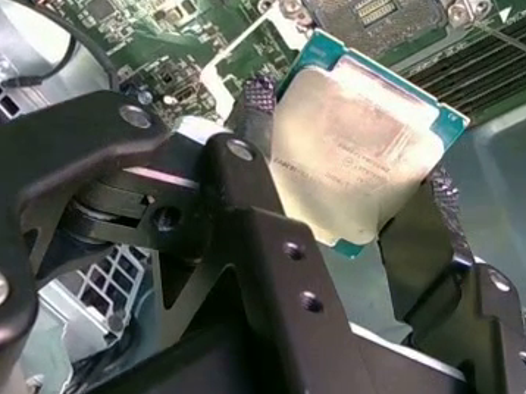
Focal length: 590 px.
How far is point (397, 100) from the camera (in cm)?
13.9
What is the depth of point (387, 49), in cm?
30.7
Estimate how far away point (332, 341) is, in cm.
7.4
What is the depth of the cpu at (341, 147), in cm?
15.0
